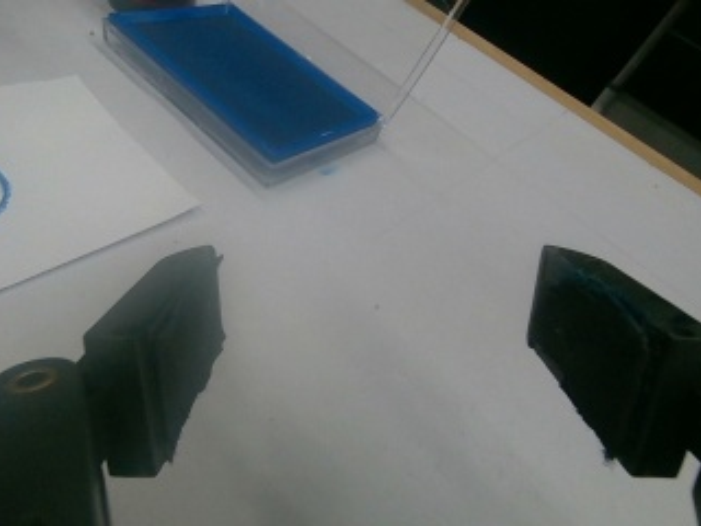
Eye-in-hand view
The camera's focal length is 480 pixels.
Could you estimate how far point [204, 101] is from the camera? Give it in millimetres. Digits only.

226

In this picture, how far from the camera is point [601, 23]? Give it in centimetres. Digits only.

148.6

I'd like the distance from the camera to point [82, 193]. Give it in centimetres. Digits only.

18.4

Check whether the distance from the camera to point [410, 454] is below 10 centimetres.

No

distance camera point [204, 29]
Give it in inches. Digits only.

10.7

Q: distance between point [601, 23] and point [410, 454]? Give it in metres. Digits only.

1.730

